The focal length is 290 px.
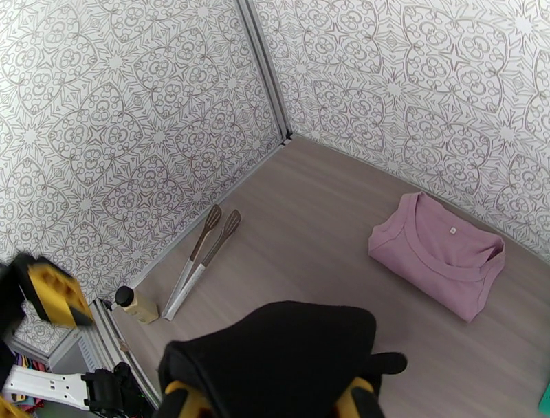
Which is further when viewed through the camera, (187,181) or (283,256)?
(187,181)

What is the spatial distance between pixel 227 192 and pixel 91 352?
559 millimetres

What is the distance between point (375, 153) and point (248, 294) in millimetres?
433

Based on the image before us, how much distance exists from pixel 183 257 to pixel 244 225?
163mm

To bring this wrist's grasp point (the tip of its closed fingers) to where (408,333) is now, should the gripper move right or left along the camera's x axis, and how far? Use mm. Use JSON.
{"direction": "right", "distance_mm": 227}

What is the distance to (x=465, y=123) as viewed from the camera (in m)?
0.413

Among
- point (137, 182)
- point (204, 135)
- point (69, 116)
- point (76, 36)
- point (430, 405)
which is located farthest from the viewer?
point (204, 135)

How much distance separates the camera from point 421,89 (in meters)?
0.443

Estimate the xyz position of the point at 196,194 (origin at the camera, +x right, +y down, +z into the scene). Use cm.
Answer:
(-20.0, -4.7, 74.3)

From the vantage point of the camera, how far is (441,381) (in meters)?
0.344

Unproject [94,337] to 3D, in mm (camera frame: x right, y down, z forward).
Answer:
(-445, 310, 562)

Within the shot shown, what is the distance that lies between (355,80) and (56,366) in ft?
3.413

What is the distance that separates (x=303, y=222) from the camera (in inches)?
24.48

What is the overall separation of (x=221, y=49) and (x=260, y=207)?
0.395 meters

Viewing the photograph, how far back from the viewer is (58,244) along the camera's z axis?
50.9 centimetres

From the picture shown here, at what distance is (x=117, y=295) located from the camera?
49.4 centimetres

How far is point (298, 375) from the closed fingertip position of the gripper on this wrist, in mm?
23

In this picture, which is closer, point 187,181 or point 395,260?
point 395,260

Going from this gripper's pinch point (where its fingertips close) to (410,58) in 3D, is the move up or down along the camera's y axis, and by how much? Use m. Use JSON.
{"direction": "up", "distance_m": 0.323}

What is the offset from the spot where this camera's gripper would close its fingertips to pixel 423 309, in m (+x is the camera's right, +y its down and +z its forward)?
(0.261, 0.121, 0.344)

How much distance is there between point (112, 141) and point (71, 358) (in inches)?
22.39

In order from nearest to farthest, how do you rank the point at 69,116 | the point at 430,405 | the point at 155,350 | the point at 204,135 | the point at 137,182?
the point at 430,405
the point at 69,116
the point at 155,350
the point at 137,182
the point at 204,135

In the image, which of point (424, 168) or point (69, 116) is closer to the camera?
point (69, 116)

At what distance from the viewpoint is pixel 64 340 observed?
0.565 meters

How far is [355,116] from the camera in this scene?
0.618m

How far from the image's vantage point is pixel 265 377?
67 mm

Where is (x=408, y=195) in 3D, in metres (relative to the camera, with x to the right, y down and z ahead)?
(0.284, -0.036, 0.560)
